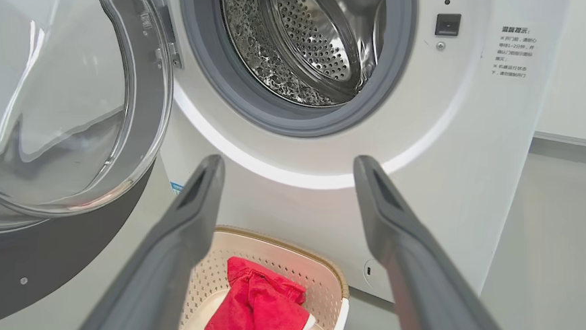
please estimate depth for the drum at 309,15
72.0 cm

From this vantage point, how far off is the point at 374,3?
64.2 cm

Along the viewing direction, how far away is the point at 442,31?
31.7 cm

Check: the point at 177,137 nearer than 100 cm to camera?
yes

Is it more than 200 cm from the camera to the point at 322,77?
no

